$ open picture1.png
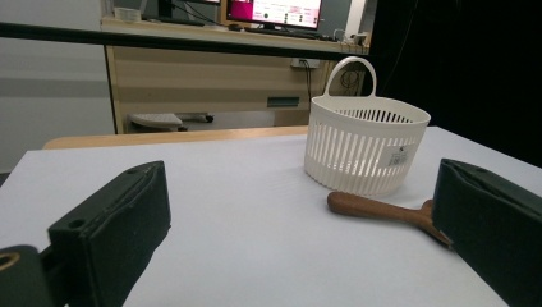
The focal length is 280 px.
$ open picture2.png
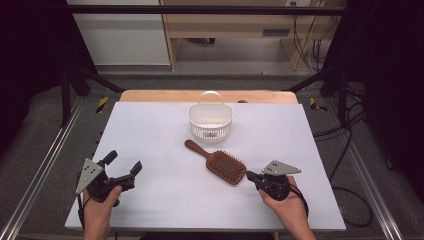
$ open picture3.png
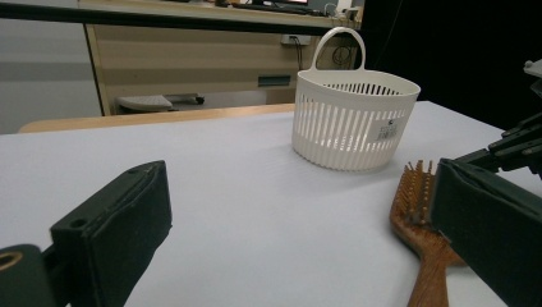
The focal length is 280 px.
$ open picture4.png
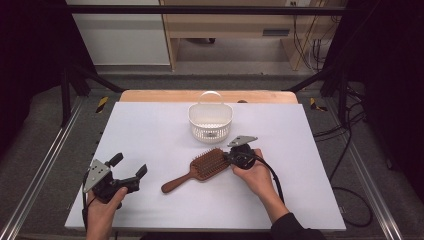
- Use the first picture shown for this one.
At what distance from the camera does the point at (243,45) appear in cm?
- ~113.4 centimeters
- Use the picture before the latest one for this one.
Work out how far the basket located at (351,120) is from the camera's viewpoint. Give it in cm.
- ~30.9 centimeters
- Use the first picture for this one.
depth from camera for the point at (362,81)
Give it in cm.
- ~162.3 centimeters
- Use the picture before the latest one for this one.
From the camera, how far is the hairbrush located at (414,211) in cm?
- ~25.3 centimeters
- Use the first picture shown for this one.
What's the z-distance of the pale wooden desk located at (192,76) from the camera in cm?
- ~140.1 centimeters
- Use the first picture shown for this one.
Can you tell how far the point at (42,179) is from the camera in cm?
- ~30.6 centimeters
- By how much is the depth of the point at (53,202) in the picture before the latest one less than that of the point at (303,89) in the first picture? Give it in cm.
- 143.0 centimeters
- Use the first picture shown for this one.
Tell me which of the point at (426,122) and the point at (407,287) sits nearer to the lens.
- The point at (407,287)
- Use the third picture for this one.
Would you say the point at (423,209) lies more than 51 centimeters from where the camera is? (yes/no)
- No
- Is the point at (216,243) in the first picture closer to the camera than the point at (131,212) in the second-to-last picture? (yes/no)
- No
